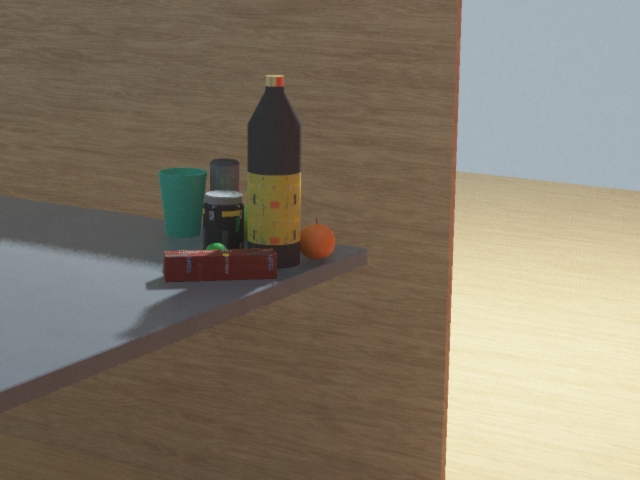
What's the camera depth reading for the bottle at (274,175)? Report lengths in meters. Reply in plain English.
Answer:
The bottle at (274,175) lies at roughly 2.34 m from the camera.
I want to know how far the cup at (182,200) is from the camera. Report lengths in meters. Reply in plain English.
Answer:
The cup at (182,200) is at a depth of 2.57 m.
Camera distance of the jar at (223,219)? Report lengths in meters. Reply in plain English.
Answer:
The distance between the lens and the jar at (223,219) is 2.42 m.
Compared with pixel (449,450), is the box at (219,265) farther from the camera? (yes/no)
Answer:
No
Determine whether pixel (409,409) or pixel (298,228) is closer to the camera. Reply in plain English.
Answer:
Comparing pixel (409,409) with pixel (298,228), the nearer to the camera is pixel (298,228).
Estimate the distance between the camera and pixel (214,257). Report lengths in meters. Reply in plain English.
Answer:
Seen from the camera, pixel (214,257) lies at a depth of 2.29 m.
Looking at this photo, what's the depth of pixel (233,185)? Report lengths in meters. Reply in plain English.
Answer:
The camera is separated from pixel (233,185) by 2.59 m.
Which is more close to camera, pixel (227,153) or pixel (225,168)? Reply in plain English.
Answer:
Looking at pixel (227,153) and pixel (225,168), the camera sits closer to pixel (225,168).
